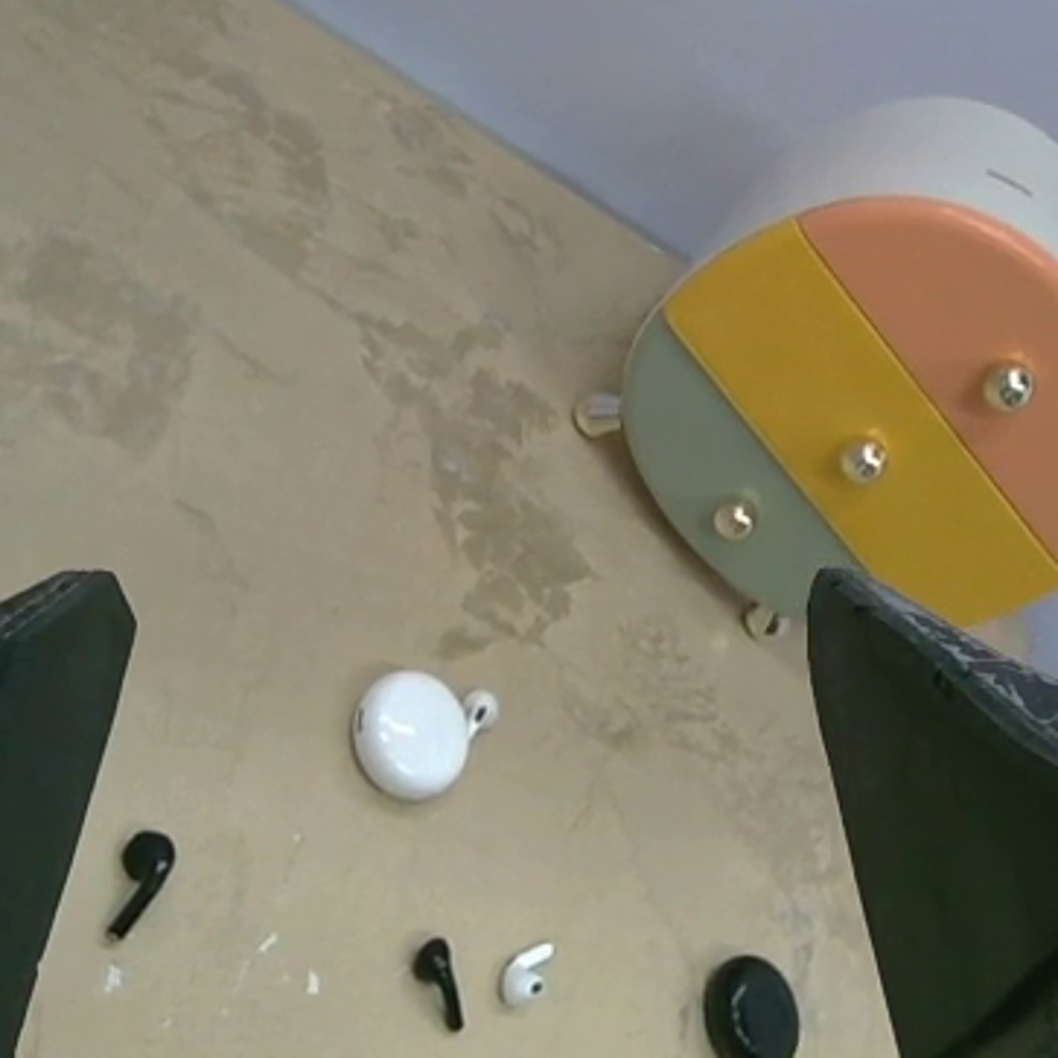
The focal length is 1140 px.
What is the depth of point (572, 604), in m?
0.556
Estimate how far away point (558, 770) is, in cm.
50.2
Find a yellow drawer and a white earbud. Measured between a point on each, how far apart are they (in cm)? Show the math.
Yellow drawer: at (767, 319), depth ~ 52.2 cm
White earbud: at (520, 983), depth ~ 43.1 cm
Difference across the image ~ 28.5 cm
Depth difference = 52.2 - 43.1 = 9.1 cm
Straight-line distance = sqrt(difference across the image**2 + depth difference**2) = sqrt(28.5**2 + 9.1**2) = 29.9 cm
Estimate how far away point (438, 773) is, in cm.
43.5
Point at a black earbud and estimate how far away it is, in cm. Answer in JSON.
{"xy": [150, 852], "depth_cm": 35.8}
